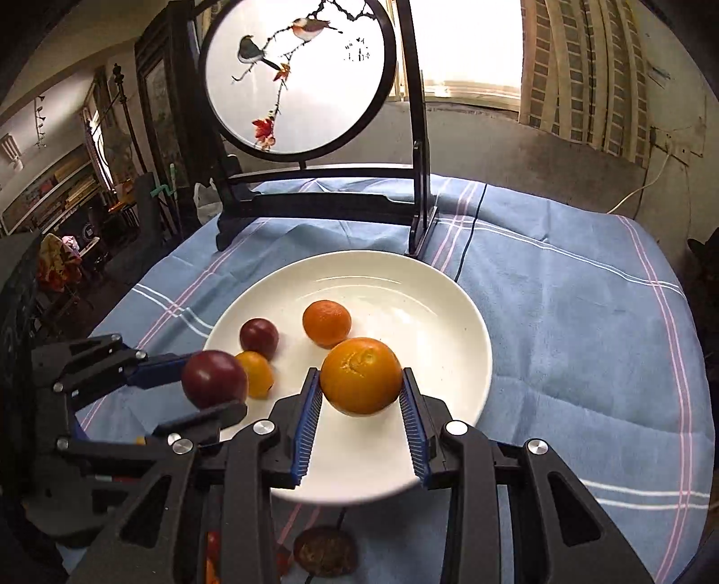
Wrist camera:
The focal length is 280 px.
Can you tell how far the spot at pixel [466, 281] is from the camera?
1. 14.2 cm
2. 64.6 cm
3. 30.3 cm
3
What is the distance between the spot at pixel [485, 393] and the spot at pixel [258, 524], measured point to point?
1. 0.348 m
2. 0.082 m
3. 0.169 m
3
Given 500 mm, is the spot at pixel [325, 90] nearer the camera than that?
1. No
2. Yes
2
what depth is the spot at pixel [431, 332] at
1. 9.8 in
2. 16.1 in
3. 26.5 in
1
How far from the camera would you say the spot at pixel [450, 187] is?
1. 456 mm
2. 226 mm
1
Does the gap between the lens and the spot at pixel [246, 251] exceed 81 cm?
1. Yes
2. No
2
